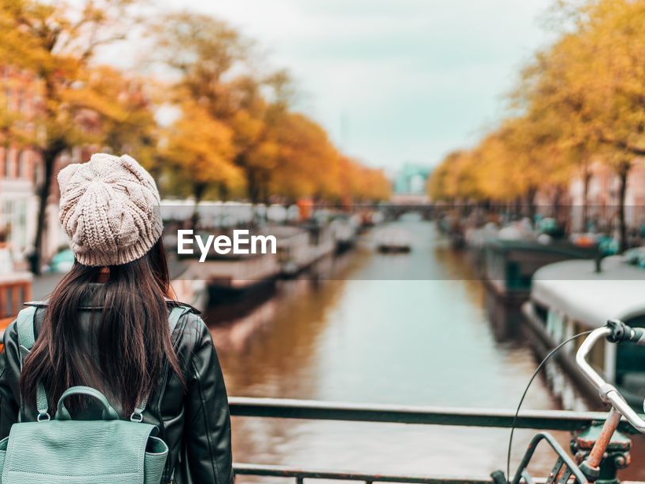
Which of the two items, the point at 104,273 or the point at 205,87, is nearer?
the point at 104,273

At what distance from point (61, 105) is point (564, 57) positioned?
10760 mm

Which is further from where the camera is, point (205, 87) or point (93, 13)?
point (205, 87)

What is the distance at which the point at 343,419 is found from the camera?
267 cm

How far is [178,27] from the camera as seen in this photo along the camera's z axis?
24.8m

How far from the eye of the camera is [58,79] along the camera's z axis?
66.0ft

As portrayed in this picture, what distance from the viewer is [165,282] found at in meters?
1.76

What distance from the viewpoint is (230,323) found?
28.3m

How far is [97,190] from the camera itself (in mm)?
1646

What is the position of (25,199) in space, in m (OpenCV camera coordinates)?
(-9.50, -1.36, 28.60)

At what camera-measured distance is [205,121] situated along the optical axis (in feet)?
85.2

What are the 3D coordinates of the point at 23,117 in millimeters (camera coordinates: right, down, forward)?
(-6401, -2658, 19110)

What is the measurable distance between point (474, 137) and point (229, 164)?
12422 mm

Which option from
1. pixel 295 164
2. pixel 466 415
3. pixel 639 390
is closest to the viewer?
pixel 466 415

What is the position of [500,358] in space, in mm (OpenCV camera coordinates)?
(4502, 2943, 22845)

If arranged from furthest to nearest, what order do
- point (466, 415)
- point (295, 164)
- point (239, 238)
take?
1. point (295, 164)
2. point (239, 238)
3. point (466, 415)

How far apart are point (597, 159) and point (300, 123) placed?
2214cm

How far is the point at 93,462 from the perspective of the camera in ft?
5.05

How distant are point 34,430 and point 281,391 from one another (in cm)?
1791

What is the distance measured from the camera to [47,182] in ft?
64.0

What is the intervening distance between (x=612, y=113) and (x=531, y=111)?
792 centimetres

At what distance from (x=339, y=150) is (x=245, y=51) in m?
8.64
